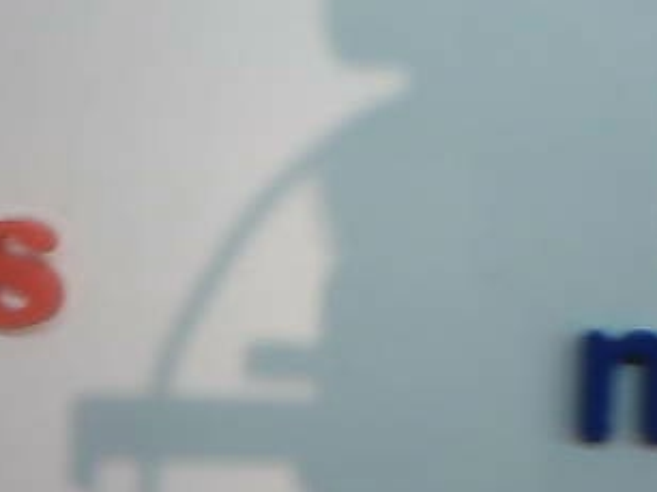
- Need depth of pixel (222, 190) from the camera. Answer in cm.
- It's roughly 21.4 cm from the lens.
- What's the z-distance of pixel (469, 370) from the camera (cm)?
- Its depth is about 20.8 cm.
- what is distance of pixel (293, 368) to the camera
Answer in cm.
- The depth is 21.4 cm.
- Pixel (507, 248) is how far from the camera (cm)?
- It's about 20.5 cm away.
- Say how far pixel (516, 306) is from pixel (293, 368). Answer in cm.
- Close to 5.0 cm.
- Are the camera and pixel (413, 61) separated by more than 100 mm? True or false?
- true
